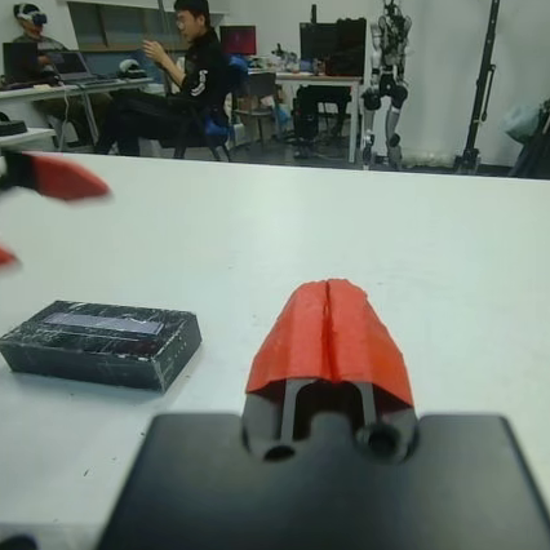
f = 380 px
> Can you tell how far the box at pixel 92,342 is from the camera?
24.3 cm.
